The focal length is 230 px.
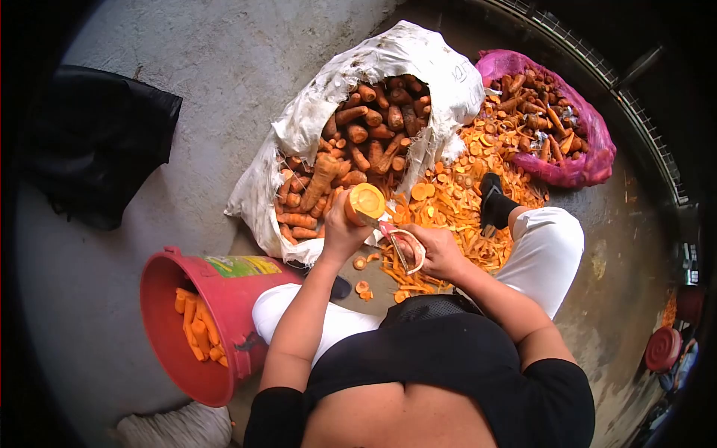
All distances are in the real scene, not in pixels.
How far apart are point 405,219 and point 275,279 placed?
47.4 centimetres

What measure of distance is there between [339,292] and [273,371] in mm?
553

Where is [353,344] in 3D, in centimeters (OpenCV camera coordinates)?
(-1.8, 15.3, 29.3)

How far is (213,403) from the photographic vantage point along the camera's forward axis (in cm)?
38.1

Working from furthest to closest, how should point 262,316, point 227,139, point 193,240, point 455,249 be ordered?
point 193,240 → point 227,139 → point 262,316 → point 455,249

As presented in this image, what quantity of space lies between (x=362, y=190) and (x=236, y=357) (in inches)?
16.44

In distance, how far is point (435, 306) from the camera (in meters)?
0.375

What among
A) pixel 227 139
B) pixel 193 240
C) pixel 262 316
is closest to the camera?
pixel 262 316

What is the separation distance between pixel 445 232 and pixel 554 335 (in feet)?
0.847

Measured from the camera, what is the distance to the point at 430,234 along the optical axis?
326mm

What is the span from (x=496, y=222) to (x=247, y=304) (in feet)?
2.643

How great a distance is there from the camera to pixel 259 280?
60.7cm

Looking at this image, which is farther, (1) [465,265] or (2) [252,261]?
(2) [252,261]

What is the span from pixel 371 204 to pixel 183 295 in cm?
70.9

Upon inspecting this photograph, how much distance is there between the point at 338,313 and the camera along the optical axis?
47.7 cm

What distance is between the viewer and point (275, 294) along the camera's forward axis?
0.414m

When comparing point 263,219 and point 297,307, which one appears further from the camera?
point 263,219

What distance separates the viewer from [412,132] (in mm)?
654

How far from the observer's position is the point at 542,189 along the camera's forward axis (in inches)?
29.46

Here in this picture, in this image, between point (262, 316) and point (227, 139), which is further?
point (227, 139)

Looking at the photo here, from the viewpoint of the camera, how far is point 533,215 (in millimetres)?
375

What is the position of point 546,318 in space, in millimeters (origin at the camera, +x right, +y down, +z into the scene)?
(309, 145, 283)

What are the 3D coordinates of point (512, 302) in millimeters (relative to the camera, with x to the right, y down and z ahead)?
(237, 111, 307)
